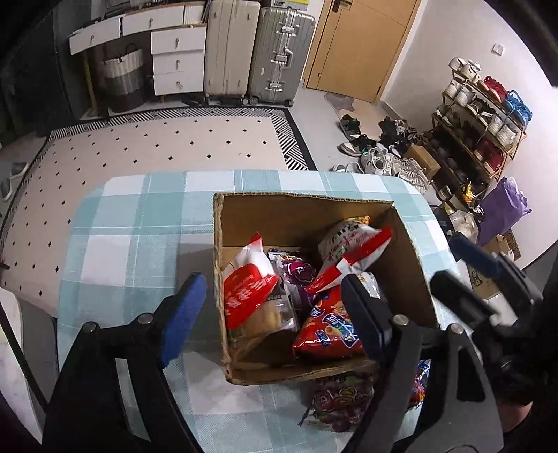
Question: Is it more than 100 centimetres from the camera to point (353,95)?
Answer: yes

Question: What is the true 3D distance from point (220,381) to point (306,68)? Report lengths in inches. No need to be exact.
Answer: 95 inches

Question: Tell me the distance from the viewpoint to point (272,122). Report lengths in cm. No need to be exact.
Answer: 154 centimetres

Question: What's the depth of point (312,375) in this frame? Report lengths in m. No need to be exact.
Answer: 0.14 metres

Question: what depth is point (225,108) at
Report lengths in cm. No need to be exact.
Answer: 154 centimetres

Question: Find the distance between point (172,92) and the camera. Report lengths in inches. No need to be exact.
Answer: 51 inches

